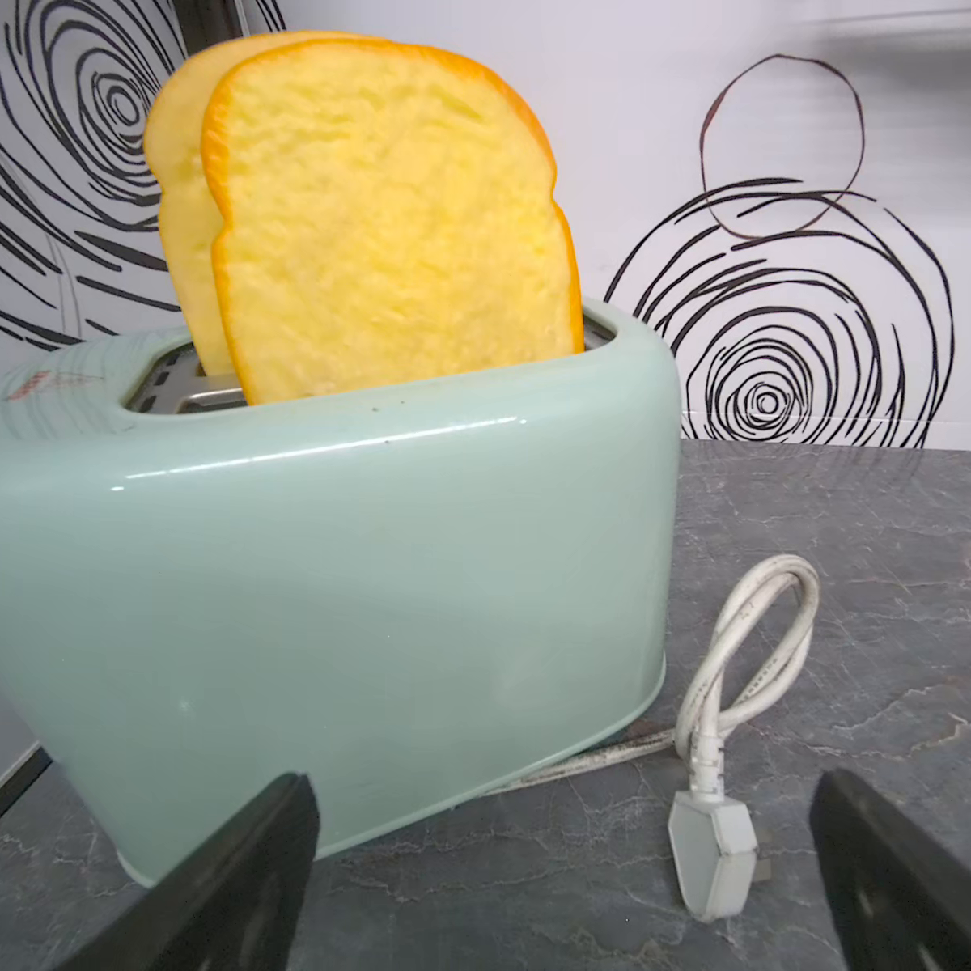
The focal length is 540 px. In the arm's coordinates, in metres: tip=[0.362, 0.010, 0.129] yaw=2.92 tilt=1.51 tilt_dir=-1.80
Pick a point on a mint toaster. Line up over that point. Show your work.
Mint toaster: at (294, 590)
Where the gripper would land: below the picture
Offset right in the picture ≈ -0.069 m
Offset up in the picture ≈ 0.053 m
Picture right, in the arm's axes = (cos(yaw), sin(yaw)) = (cos(2.92), sin(2.92)) = (-0.976, 0.220)
Picture up, in the arm's axes = (-sin(yaw), cos(yaw)) = (-0.220, -0.976)
Move = offset right * picture right + offset up * picture up = -0.069 * (-0.976, 0.220) + 0.053 * (-0.220, -0.976) = (0.056, -0.067) m
Goal = tip + move = (0.362, 0.010) + (0.056, -0.067) = (0.418, -0.057) m
Length of the move = sqrt(0.056^2 + (-0.067)^2) = 0.087 m
Lined up before the move (within 0.02 m)? 0.087 >= 0.02, so no
